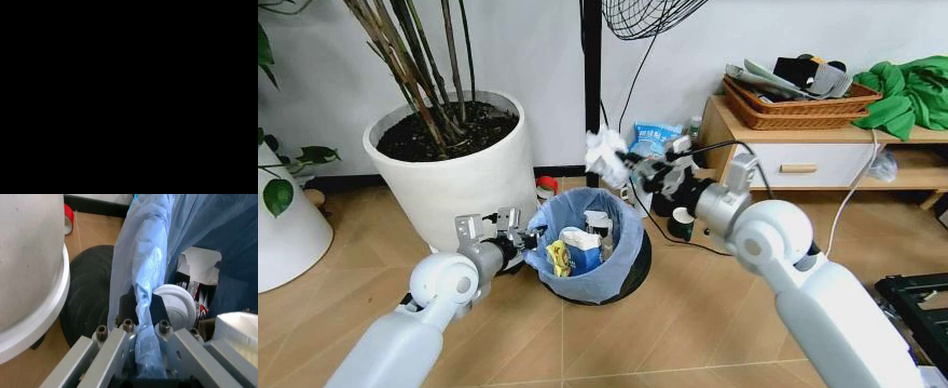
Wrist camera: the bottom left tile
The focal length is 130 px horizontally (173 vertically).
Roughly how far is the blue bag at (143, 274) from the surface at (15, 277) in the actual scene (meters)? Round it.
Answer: Approx. 0.20 m
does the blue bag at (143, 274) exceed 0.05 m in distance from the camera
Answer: Yep
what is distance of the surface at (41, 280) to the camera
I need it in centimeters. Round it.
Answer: Approx. 24 cm
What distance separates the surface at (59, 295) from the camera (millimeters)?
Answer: Approx. 343 mm
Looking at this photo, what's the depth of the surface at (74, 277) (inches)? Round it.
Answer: Approx. 18 in
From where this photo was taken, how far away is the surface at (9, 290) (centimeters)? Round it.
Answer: Approx. 19 cm
